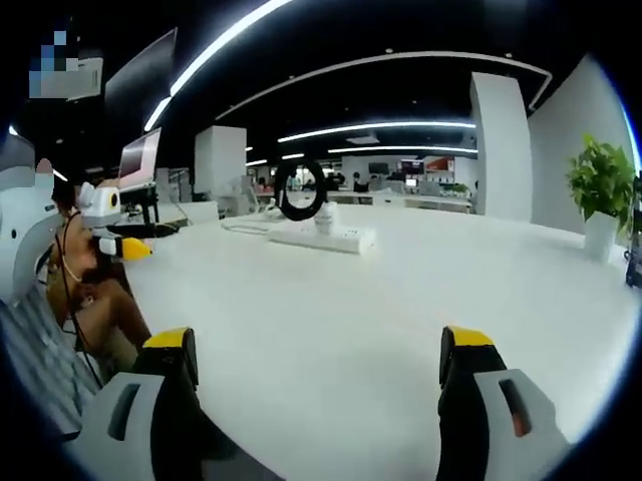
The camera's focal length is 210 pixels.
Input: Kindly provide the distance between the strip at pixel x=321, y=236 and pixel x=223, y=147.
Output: 530.8 cm
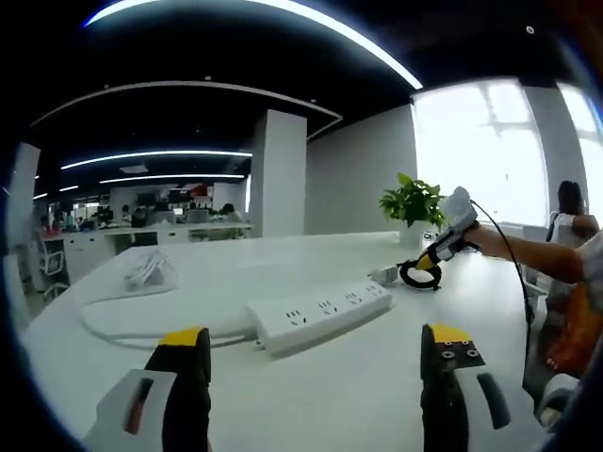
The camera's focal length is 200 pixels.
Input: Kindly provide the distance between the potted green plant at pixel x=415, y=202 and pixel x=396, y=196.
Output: 13.4 cm
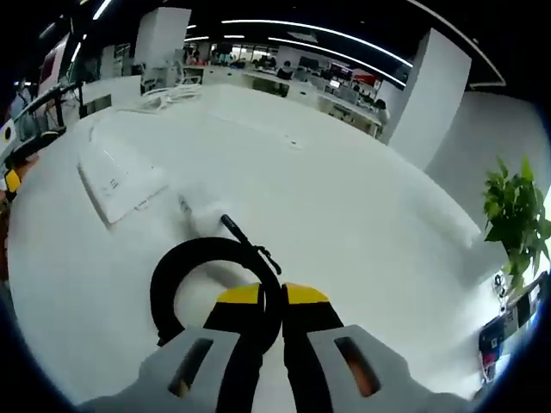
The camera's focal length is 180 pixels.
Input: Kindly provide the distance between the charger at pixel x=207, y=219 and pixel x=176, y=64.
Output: 383.4 cm
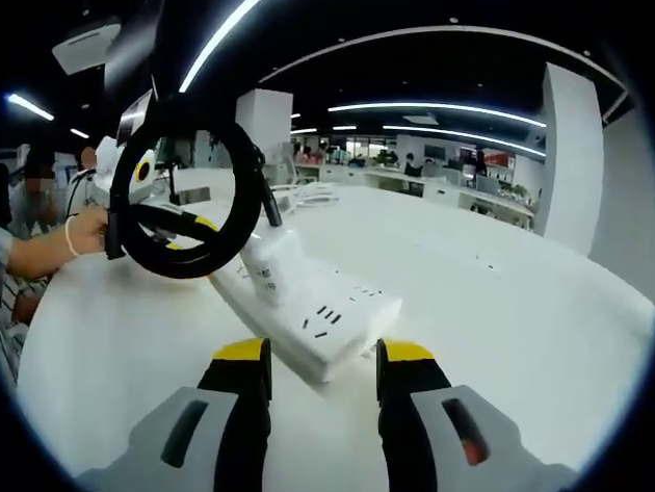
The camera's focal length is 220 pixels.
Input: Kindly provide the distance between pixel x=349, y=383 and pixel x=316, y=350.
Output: 3.4 cm
